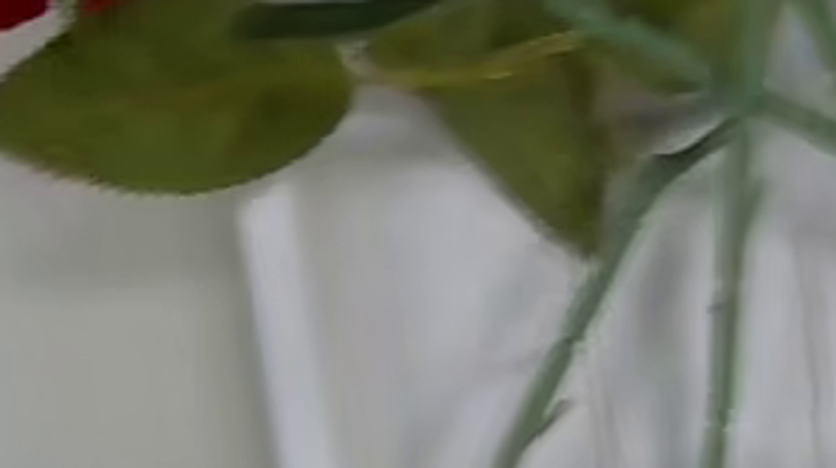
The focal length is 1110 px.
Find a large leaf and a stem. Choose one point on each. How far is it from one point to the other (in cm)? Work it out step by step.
Large leaf: at (158, 91), depth ≈ 22.5 cm
Stem: at (528, 427), depth ≈ 26.1 cm
Difference in the image plane ≈ 10.8 cm
Depth difference = 26.1 - 22.5 = 3.6 cm
Total distance = √(difference in the image plane² + depth difference²) = √(10.8² + 3.6²) = 11.4 cm
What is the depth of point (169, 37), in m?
0.225
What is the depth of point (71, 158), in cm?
22.0
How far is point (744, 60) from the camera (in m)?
0.216
